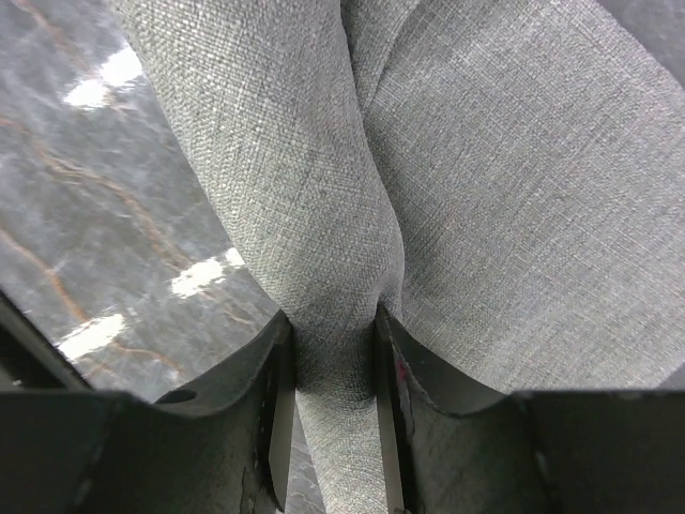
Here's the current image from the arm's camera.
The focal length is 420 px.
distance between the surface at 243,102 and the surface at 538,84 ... 8.9 cm
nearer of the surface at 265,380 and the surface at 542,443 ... the surface at 542,443
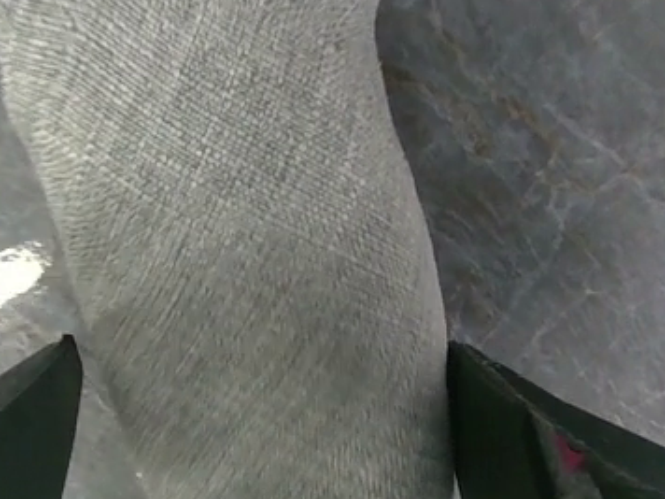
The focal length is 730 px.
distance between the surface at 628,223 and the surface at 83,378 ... 12.2 cm
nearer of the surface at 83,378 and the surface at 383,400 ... the surface at 383,400
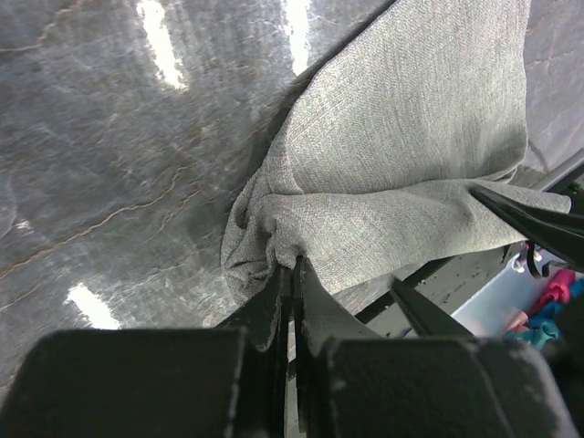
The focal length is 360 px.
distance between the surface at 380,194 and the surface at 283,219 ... 6.8 cm
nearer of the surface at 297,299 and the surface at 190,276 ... the surface at 297,299
